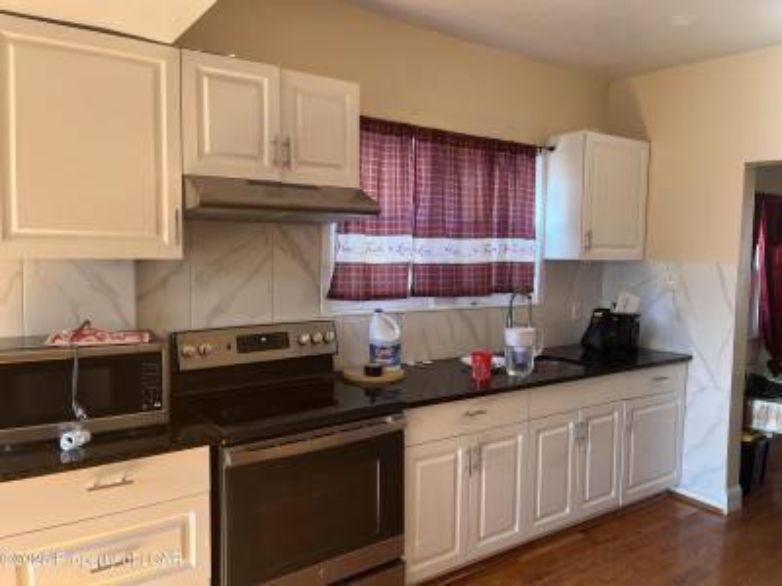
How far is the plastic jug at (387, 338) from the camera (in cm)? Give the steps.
Edges: (383, 310), (383, 367)
Physical size ≈ 28.2 cm
Apparent size = 367 - 310 = 57 px
Focal length ≈ 590 px
Distance from the camera = focal length * physical size / apparent size = 590 * 28.2 / 57 = 291.9 cm
